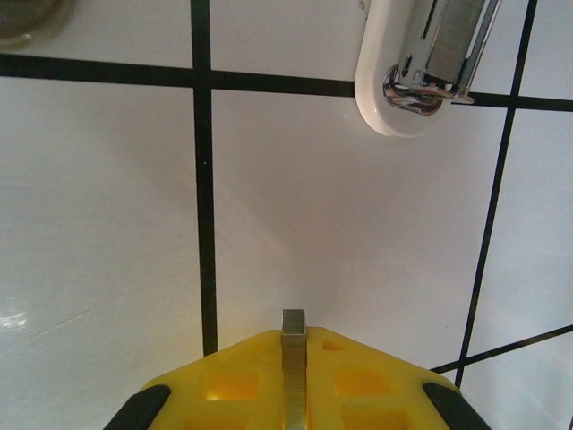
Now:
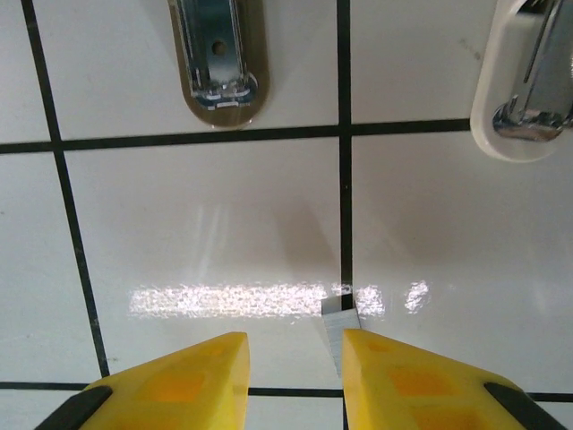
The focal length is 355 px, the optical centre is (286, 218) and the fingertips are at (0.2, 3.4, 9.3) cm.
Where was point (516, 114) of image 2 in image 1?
[412, 77]
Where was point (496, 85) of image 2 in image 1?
[387, 42]
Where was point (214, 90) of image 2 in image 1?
out of view
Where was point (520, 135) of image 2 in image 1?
[409, 105]
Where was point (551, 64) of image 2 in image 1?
[453, 19]
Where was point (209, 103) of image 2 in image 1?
out of view
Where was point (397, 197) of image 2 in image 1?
[272, 179]
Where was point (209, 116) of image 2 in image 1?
out of view
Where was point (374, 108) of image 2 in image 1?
[241, 53]
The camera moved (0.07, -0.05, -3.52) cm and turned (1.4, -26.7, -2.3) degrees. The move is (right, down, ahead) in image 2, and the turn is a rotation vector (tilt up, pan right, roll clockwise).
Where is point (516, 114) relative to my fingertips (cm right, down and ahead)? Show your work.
Same point in image 1: (412, 77)
Lens distortion: small
Corrected for the turn = (412, 77) rotated by (-1.4, 26.7, 2.3) degrees = (662, 49)
Shift in x = 662 − 516 = 146 px
Pixels from centre = 662 − 286 = 376 px
Depth = (focal length × move right − pixels from centre × move ahead) ÷ shift = (355 × 0.07 − 376 × (-3.52)) ÷ 146 = (24.85 − (-1323.52)) ÷ 146 = 1348.37 ÷ 146 = 9.2 cm
Right of the camera = (x − centre x) × depth ÷ focal length = (516 − 286) × 9.2 ÷ 355 = 6.0 cm
Down from the camera = (y − centre y) × depth ÷ focal length = (114 − 218) × 9.2 ÷ 355 = -2.7 cm
From the fingertips = (right, down, depth) − fingertips = (6.0, -2.7, 9.2) − (0.2, 3.4, 9.3) = (5.8, -6.1, -0.1) cm
Between the fingers? no
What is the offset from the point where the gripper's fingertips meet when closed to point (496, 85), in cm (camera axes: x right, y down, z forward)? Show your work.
Same point in image 1: (387, 42)
Lens distortion: small
Corrected for the turn = (387, 42) rotated by (-1.4, 26.7, 2.3) degrees = (619, 10)
Shift in x = 619 − 496 = 123 px
Pixels from centre = 619 − 286 = 333 px
Depth = (focal length × move right − pixels from centre × move ahead) ÷ shift = (355 × 0.07 − 333 × (-3.52)) ÷ 123 = (24.85 − (-1172.16)) ÷ 123 = 1197.01 ÷ 123 = 9.7 cm
Right of the camera = (x − centre x) × depth ÷ focal length = (496 − 286) × 9.7 ÷ 355 = 5.7 cm
Down from the camera = (y − centre y) × depth ÷ focal length = (85 − 218) × 9.7 ÷ 355 = -3.6 cm
From the fingertips = (right, down, depth) − fingertips = (5.7, -3.6, 9.7) − (0.2, 3.4, 9.3) = (5.5, -7.0, 0.4) cm
Between the fingers? no
